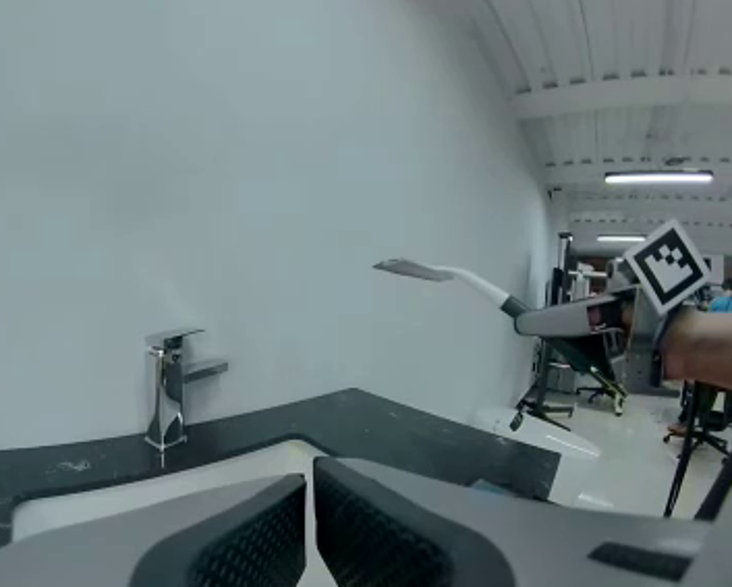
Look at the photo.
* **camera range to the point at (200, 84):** 0.43 m.
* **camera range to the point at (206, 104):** 0.45 m.
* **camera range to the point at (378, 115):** 0.80 m.
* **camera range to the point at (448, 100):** 1.15 m.
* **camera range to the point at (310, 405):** 0.62 m.
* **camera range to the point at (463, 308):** 1.23 m.
